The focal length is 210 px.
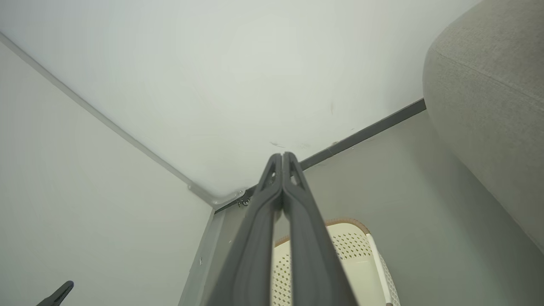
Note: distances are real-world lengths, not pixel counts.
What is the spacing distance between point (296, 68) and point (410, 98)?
0.402m

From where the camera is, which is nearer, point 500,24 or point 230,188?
point 500,24

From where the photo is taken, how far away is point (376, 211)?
591 millimetres

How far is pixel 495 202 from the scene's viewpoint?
42.5 cm

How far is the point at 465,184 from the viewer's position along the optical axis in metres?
0.488

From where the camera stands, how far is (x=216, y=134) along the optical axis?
2.854 feet

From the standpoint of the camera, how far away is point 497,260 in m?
0.368

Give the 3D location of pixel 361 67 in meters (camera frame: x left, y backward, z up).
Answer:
(-0.284, -0.660, 0.267)

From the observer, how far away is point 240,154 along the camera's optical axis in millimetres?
927

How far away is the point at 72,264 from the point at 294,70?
892 millimetres

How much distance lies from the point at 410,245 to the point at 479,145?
11.67 inches

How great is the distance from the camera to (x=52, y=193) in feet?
2.036

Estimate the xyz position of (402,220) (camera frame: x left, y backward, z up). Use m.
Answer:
(-0.337, -0.532, -0.177)

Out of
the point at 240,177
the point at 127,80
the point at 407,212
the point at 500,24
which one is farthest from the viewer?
the point at 240,177

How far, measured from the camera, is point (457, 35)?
0.321 meters

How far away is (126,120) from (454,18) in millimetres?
1181

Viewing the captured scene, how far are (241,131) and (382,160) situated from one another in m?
0.527

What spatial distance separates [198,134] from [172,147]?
0.513ft

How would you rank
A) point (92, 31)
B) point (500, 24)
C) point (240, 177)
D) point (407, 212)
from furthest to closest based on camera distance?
point (240, 177) > point (92, 31) > point (407, 212) > point (500, 24)

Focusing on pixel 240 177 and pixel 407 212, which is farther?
pixel 240 177

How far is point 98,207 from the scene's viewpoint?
704 millimetres

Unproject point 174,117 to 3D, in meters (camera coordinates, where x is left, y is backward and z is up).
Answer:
(0.390, -0.838, 0.137)
